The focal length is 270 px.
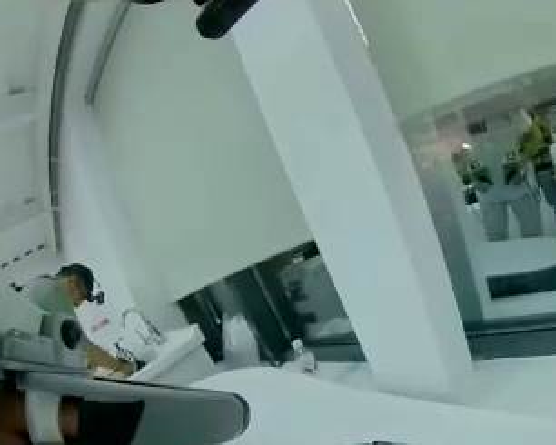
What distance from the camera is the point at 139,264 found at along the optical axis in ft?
5.548

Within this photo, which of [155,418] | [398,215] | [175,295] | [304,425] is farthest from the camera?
[175,295]

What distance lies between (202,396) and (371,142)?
46.3 centimetres

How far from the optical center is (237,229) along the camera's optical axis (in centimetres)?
100.0

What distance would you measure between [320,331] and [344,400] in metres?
0.623

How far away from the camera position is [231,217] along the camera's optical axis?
1.003 m

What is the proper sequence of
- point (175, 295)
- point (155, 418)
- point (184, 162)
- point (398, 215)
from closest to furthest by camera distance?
point (155, 418) < point (398, 215) < point (184, 162) < point (175, 295)

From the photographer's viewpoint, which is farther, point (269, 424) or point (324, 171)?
point (269, 424)

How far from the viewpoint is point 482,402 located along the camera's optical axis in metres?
0.422

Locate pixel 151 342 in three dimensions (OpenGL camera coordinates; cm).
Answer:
(-69.6, -57.2, -139.6)

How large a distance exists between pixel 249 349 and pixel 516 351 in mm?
1196

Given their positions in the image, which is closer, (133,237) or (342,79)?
(342,79)

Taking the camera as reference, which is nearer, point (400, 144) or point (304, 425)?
point (400, 144)

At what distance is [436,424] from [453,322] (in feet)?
0.774

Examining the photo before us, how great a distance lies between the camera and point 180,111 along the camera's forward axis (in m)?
1.085

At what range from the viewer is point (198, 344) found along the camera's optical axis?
1178 millimetres

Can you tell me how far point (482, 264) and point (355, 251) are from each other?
0.476m

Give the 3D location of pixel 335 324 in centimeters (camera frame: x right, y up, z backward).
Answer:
(24.0, -44.7, -116.1)

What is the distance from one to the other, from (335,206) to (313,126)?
0.156 m

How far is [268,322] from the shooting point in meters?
1.319

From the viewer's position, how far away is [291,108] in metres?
0.567

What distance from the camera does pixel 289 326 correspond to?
4.314ft

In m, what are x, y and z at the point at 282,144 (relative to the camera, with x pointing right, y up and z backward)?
(0.006, 0.159, -0.598)
